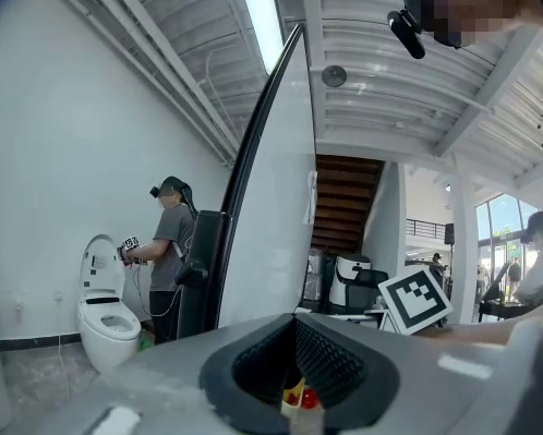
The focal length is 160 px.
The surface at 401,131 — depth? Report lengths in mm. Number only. 1601
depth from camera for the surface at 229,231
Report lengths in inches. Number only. 5.8
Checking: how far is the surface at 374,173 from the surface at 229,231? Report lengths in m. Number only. 2.811
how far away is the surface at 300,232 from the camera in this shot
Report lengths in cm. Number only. 67.9
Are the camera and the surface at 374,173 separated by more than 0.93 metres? yes
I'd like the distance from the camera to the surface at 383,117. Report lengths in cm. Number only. 153.9
